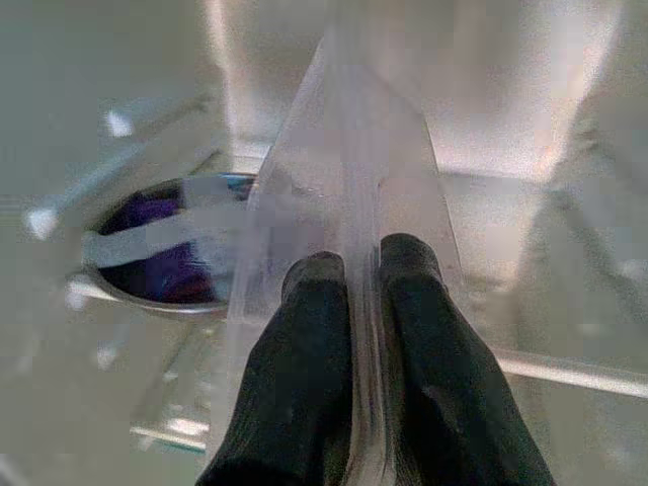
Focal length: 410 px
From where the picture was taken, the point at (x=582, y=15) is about 32.0 cm away.
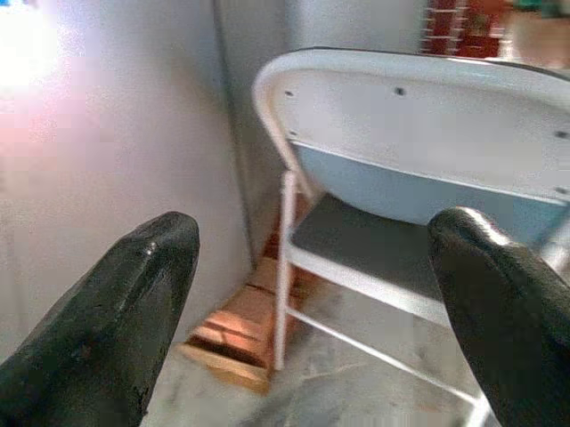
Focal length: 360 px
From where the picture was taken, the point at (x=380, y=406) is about 79.9 cm away.
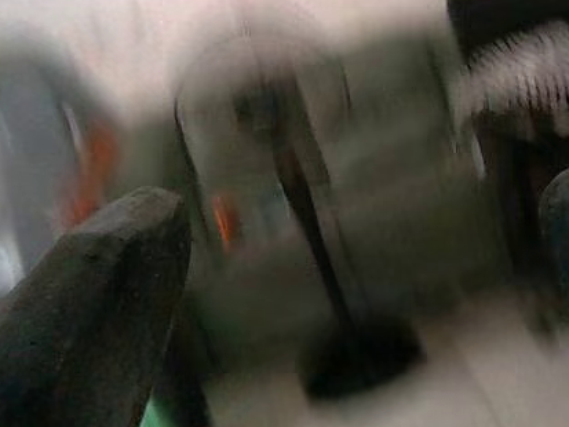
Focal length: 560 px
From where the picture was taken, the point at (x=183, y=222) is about 9.9 cm away.
